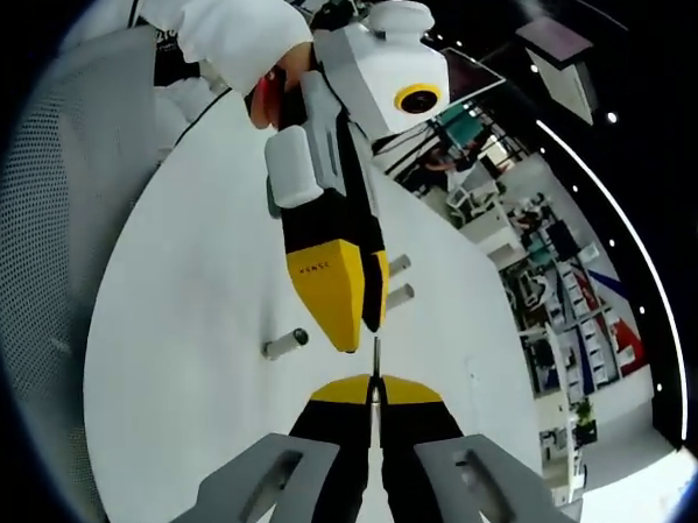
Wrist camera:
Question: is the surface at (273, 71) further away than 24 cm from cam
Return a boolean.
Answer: False

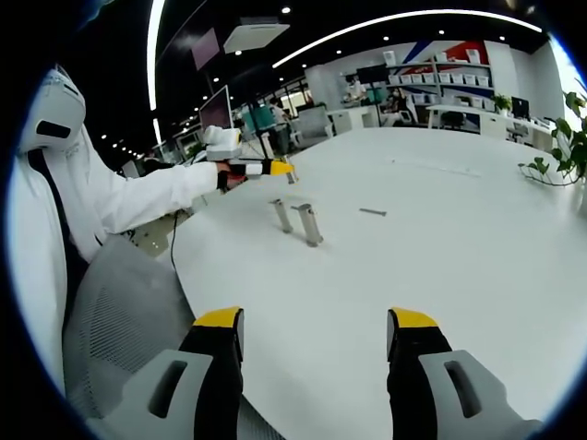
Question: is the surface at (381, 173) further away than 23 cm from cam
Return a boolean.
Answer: True

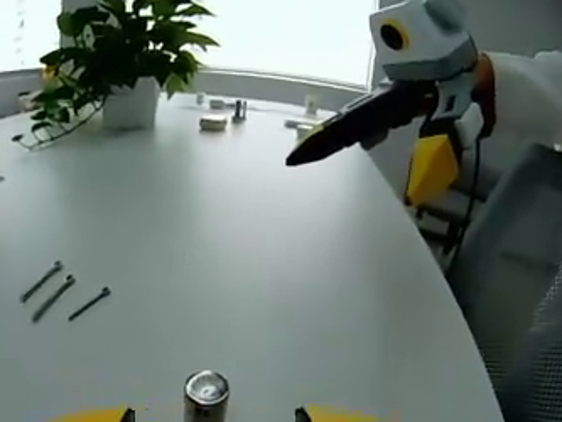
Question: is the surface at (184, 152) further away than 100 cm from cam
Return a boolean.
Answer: False

